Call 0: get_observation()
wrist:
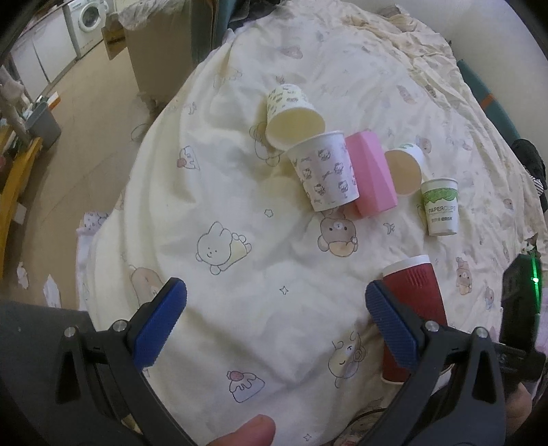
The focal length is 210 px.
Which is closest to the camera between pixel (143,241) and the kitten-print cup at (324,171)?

pixel (143,241)

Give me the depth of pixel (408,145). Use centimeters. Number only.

25.8

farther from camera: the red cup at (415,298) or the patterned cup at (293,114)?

patterned cup

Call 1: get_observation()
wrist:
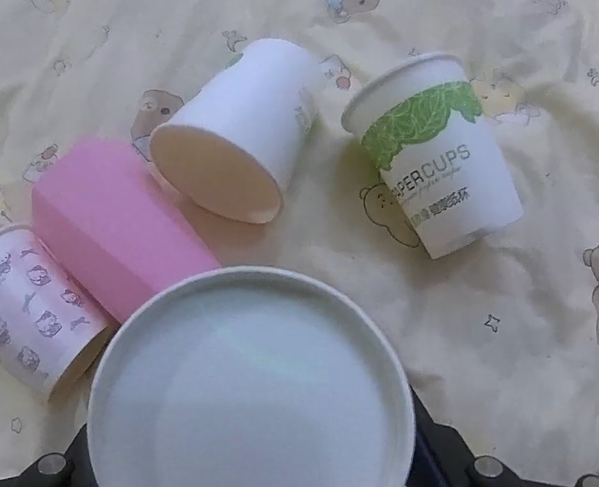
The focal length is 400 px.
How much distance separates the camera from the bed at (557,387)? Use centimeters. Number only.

16.8

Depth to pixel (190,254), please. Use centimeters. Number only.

16.5

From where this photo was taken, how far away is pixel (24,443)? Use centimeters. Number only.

16.8

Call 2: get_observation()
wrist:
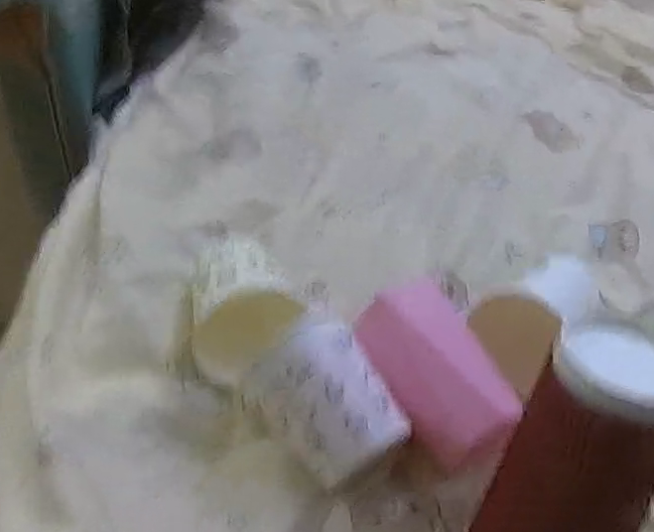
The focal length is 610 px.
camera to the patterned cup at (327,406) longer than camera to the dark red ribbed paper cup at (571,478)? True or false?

true

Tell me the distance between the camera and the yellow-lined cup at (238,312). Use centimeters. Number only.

32.9

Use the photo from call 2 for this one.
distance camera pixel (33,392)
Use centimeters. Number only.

29.5

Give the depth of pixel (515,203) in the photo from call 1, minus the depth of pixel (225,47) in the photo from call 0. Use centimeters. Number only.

-8.3

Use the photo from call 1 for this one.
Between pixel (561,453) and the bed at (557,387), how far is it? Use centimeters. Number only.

3.5

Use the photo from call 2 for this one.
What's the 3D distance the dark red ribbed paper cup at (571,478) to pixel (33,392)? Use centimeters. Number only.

26.6

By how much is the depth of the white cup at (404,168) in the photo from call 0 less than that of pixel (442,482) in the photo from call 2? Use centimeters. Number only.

6.8

